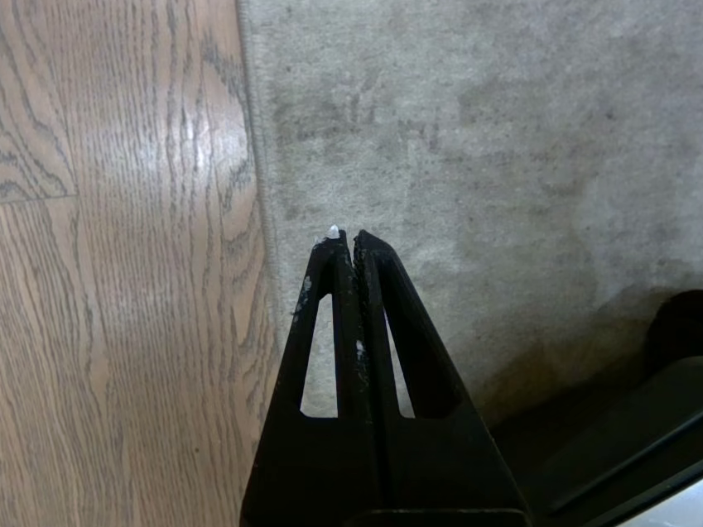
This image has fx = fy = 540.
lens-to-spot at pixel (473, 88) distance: 46 cm
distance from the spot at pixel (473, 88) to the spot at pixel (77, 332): 41 cm
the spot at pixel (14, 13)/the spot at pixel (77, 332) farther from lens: the spot at pixel (77, 332)
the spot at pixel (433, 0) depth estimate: 44 cm
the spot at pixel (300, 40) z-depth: 44 cm
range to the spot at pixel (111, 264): 48 cm
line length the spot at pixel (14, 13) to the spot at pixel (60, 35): 4 cm
